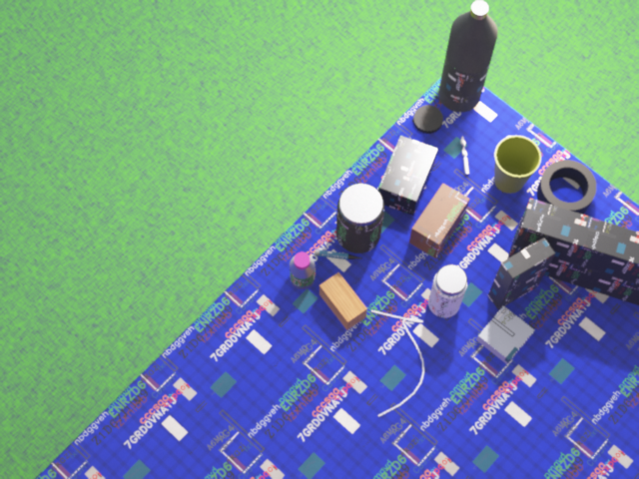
Query: What's the distance to the spot at pixel column 576, row 163 from the camera position?
Result: 2.23 metres.
Query: From where this photo was taken, how far away is the spot at pixel column 582, row 240?
Result: 2.02 metres.
Query: What's the distance to the cap seen at column 427, row 119 from the camera position?
Result: 2.30 metres.
